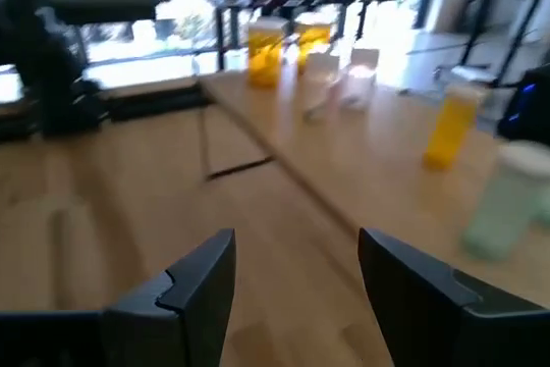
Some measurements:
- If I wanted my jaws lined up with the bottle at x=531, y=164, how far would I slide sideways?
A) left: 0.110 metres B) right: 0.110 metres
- B
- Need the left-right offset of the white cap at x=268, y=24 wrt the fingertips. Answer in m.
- left: 0.016 metres
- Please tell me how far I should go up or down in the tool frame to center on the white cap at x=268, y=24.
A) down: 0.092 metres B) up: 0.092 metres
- B
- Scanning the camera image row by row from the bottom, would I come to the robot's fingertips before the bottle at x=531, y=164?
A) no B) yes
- B
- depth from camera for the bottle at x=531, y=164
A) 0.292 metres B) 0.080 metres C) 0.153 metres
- C
